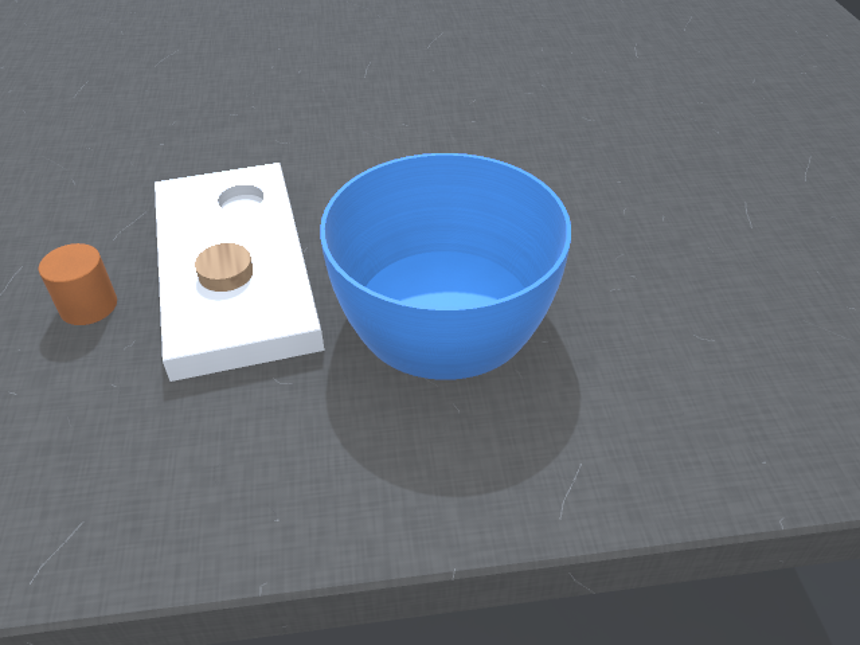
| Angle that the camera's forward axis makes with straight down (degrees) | 45 |
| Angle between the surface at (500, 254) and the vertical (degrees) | 21 |
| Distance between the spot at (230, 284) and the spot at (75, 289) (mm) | 66 |
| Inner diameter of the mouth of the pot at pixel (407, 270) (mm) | 99 |
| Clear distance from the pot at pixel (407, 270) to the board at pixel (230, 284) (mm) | 12 |
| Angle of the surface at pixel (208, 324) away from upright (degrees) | 90 |
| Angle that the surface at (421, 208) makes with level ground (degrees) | 78 |
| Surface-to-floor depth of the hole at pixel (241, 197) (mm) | 6 |
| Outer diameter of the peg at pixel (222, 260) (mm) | 25 |
